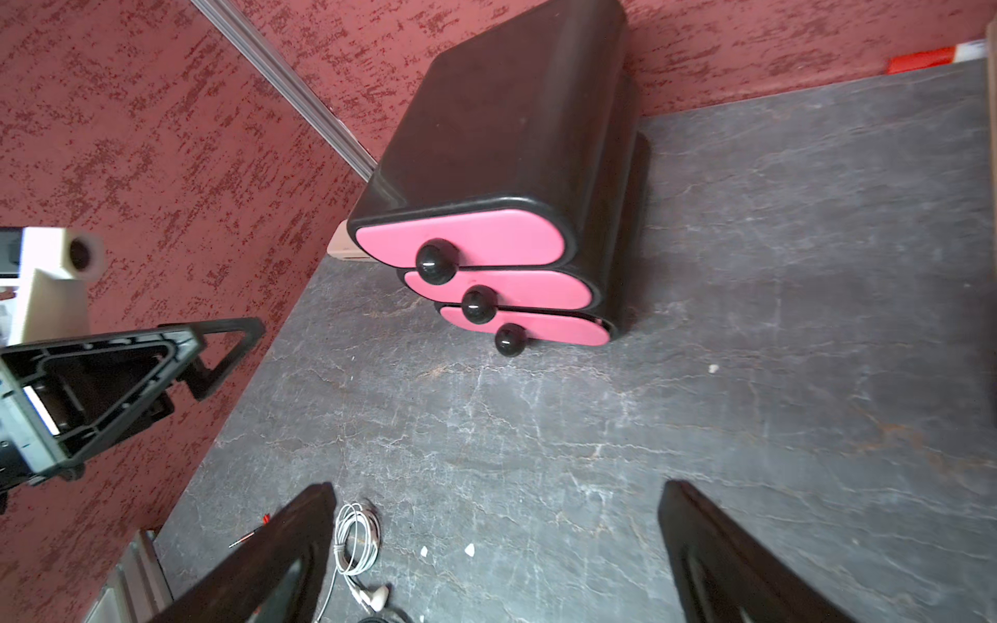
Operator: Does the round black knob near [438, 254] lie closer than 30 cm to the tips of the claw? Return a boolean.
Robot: true
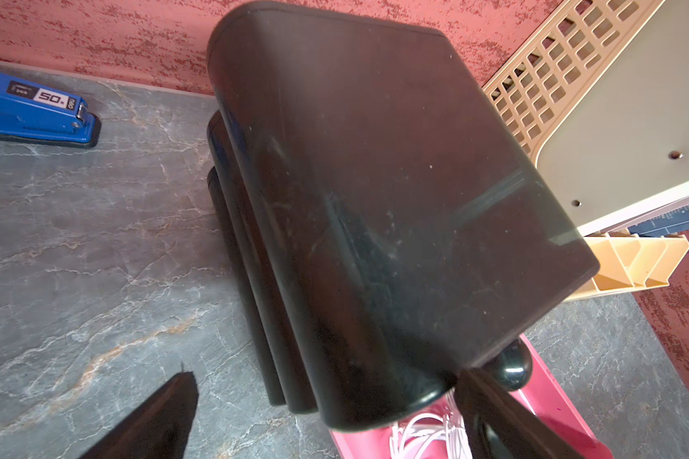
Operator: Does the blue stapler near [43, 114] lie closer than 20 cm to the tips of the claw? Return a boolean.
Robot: false
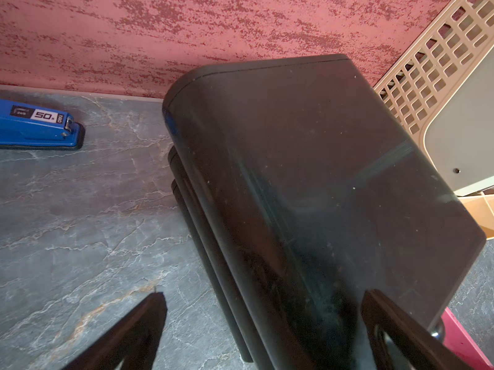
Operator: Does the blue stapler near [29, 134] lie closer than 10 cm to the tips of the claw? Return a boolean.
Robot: false
